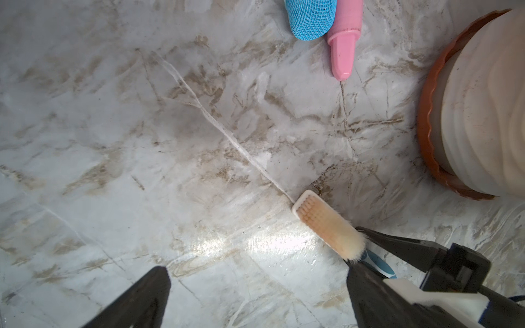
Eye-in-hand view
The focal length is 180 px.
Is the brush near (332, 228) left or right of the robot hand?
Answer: Right.
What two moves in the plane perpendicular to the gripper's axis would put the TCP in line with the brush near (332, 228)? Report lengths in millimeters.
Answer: 79 mm right / 53 mm down.
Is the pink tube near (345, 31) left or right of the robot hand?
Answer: Right.
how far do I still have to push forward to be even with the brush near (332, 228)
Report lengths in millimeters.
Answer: 88 mm.
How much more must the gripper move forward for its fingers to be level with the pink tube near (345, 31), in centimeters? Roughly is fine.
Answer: 16 cm.
